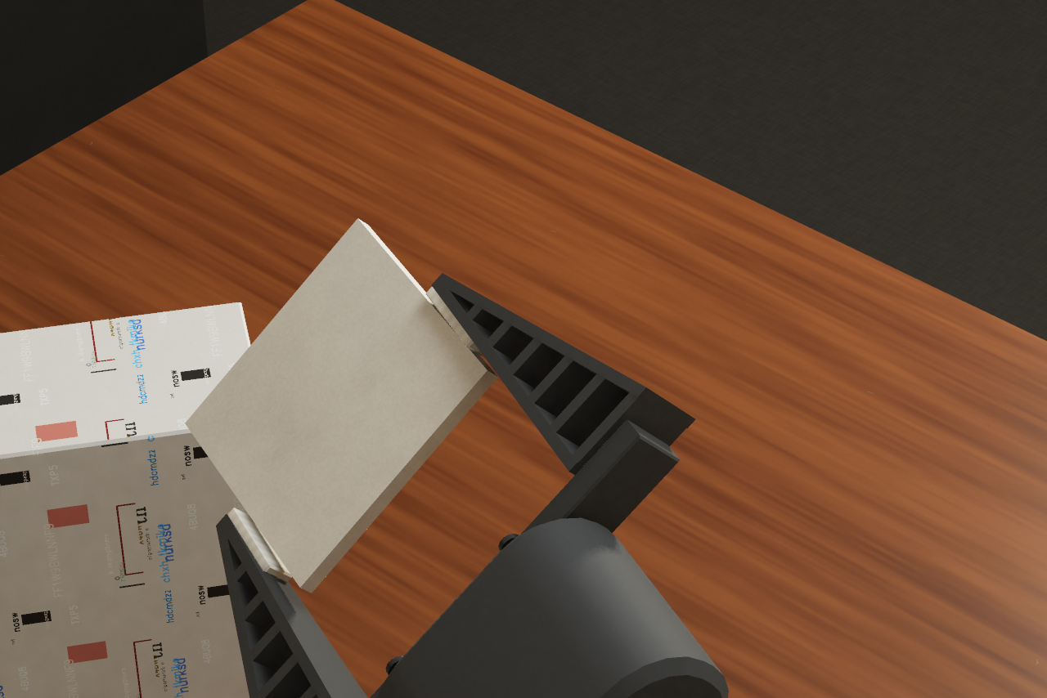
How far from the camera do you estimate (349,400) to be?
612mm

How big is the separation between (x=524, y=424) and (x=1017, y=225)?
1567mm

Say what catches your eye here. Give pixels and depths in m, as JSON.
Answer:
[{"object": "tile", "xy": [338, 404], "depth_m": 0.614}]

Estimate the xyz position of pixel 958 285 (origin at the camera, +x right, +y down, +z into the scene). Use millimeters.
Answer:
(387, -56, 2487)

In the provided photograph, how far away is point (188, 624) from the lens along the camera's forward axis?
782mm

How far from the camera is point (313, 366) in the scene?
0.623 metres

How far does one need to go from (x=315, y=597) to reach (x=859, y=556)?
0.196 meters

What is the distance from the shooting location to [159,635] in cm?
78.2

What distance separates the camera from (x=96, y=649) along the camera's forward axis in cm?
78.1

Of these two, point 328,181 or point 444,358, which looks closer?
point 444,358

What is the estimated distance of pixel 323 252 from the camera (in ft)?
3.772

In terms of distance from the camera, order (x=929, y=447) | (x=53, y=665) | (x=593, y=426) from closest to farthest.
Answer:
(x=593, y=426)
(x=53, y=665)
(x=929, y=447)

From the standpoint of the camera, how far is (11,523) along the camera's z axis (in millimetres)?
746

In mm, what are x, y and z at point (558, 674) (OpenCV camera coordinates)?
(7, 61, 527)

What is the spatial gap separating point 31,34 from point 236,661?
157.3cm

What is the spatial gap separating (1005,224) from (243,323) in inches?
73.27

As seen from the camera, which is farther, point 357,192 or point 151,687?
point 357,192

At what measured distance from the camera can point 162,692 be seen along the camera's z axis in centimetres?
79.6
